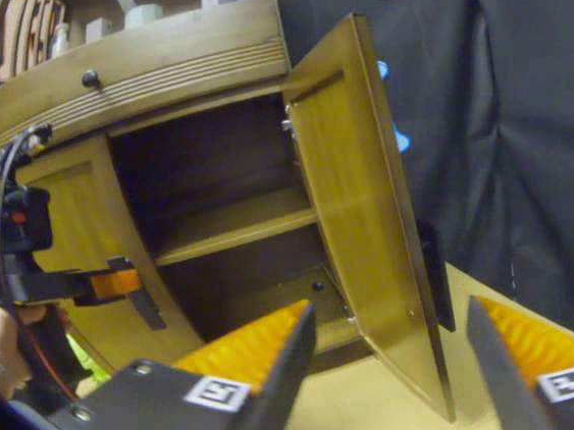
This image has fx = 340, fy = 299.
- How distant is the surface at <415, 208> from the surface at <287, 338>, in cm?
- 88.5 cm or so.
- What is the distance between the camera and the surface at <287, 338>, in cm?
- Maybe 11.6 cm.
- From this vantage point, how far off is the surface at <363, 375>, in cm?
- Looks like 56.0 cm.
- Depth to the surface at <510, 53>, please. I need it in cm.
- Approximately 74.2 cm.
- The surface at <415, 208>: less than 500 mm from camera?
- nope
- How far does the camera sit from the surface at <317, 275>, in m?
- About 0.823 m.
